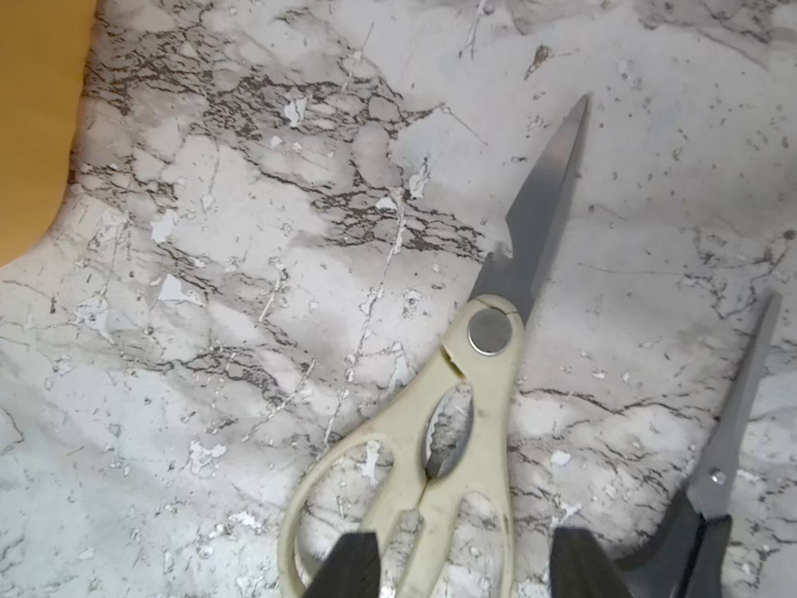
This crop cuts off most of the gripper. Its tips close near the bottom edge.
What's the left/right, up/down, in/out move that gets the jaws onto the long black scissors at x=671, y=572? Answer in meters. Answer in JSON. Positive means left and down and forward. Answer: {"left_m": -0.074, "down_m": 0.075, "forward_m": 0.053}
